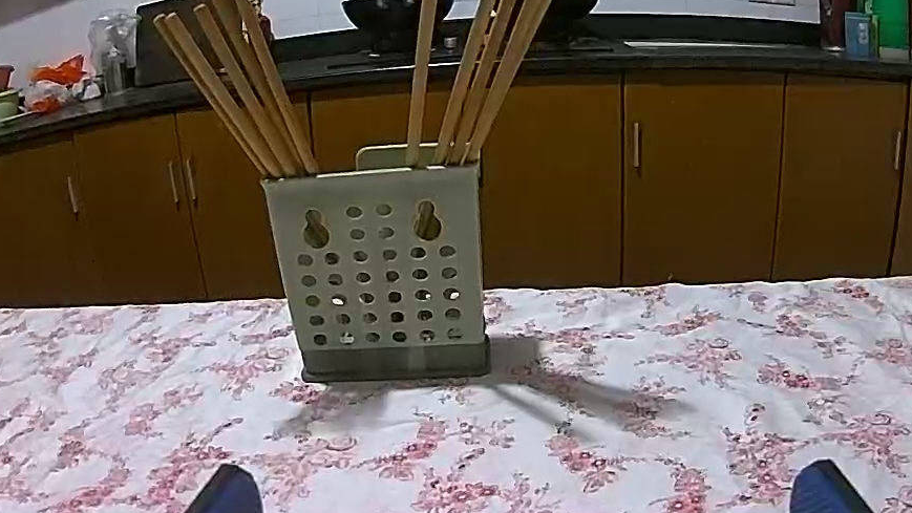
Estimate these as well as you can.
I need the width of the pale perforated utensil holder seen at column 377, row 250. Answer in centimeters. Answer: I'd put it at 13.0 cm.
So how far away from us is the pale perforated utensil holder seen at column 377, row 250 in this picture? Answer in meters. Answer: I'd estimate 0.392 m.
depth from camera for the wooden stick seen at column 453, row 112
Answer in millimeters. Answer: I'd estimate 349 mm.
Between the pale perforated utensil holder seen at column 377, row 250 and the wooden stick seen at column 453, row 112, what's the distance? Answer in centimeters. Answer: Estimated: 10.0 cm.
